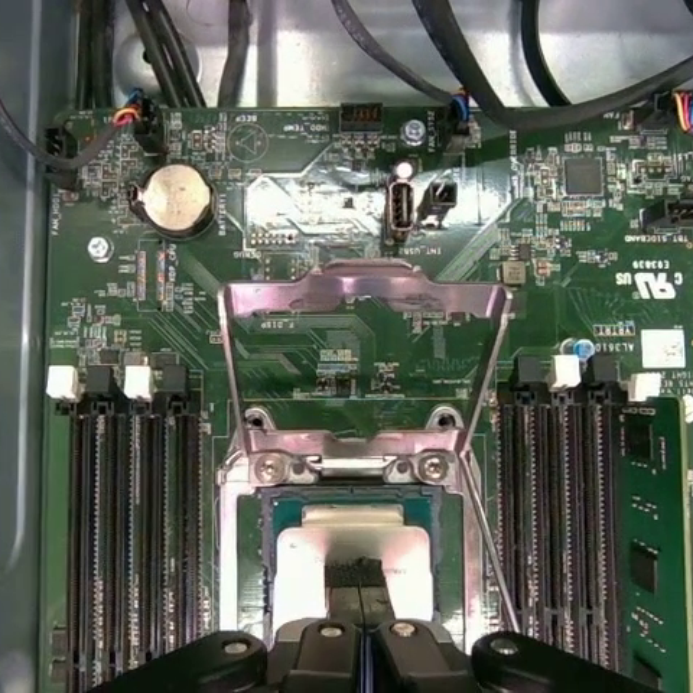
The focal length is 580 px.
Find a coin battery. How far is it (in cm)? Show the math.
Pixel: (176, 199)
Edges: (148, 174), (204, 229)
Span in pixels = sqrt((204 - 148)**2 + (229 - 174)**2) = 78 px
True span ~ 2.3 cm
Distance from the camera = focal length * true span / span in pixels = 580 * 2.3 / 78 = 17.1 cm
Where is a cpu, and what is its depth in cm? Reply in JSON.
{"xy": [312, 555], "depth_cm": 15.9}
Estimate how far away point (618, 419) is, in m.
0.161
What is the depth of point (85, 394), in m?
0.158
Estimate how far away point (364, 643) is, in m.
0.111
